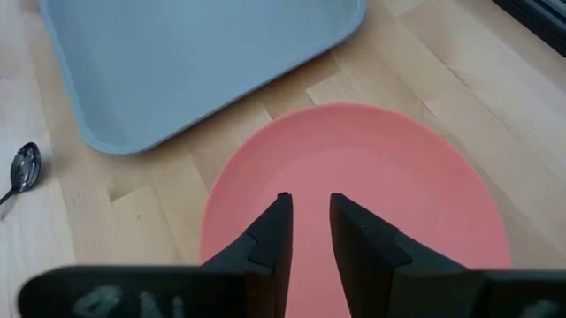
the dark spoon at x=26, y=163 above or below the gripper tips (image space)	above
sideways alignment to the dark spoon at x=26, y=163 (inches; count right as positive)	-11.2
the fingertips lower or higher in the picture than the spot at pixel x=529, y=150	lower
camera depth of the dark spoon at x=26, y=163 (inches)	12.0
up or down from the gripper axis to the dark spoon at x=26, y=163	down
